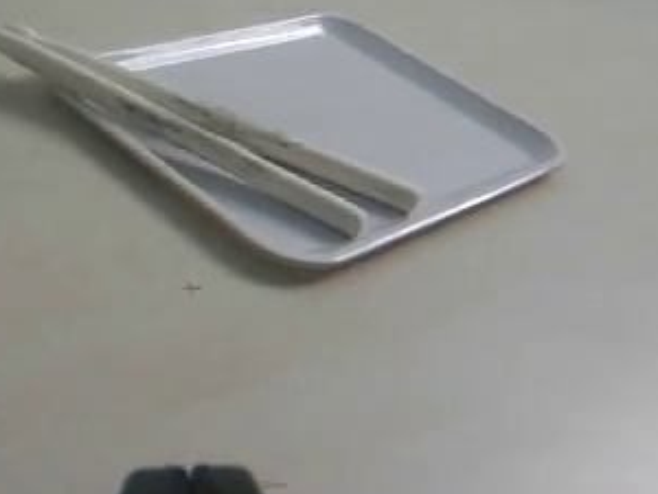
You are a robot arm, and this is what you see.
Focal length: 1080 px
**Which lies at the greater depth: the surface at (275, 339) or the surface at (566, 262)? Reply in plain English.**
For the surface at (275, 339) versus the surface at (566, 262), the deeper object is the surface at (566, 262).

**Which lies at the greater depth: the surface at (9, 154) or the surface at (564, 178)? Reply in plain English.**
For the surface at (9, 154) versus the surface at (564, 178), the deeper object is the surface at (564, 178).

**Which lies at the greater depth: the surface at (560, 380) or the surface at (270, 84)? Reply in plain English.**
For the surface at (560, 380) versus the surface at (270, 84), the deeper object is the surface at (270, 84).

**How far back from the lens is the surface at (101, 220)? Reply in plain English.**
The depth of the surface at (101, 220) is 464 millimeters.

